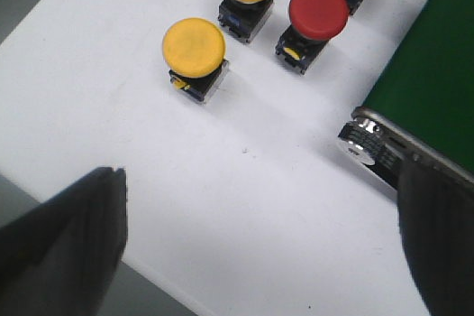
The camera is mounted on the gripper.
In the photo, is the red button located at (318, 8) right or left of the yellow button located at (194, 42)? Right
Is advancing the gripper 40 cm too little to take its fingertips up to the yellow button located at (194, 42)? Write 1 for yes and 0 for no. 0
Should the gripper be moved down or up in the picture so that it moves toward the red button located at (318, 8)? Up
